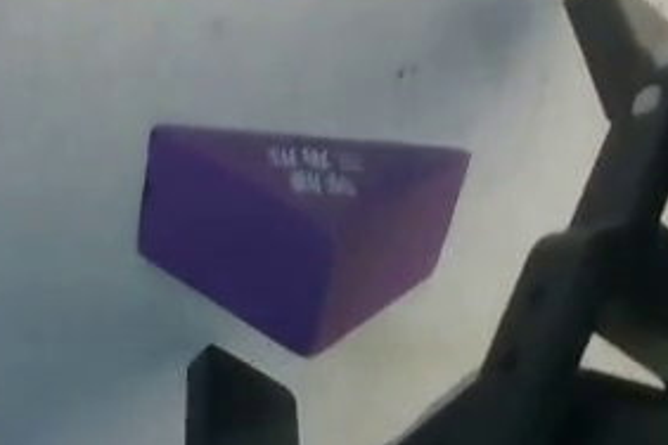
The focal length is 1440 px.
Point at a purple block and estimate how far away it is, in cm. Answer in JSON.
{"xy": [302, 233], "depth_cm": 23.8}
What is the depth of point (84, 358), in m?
0.290
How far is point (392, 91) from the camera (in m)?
0.252
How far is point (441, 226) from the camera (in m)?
0.268
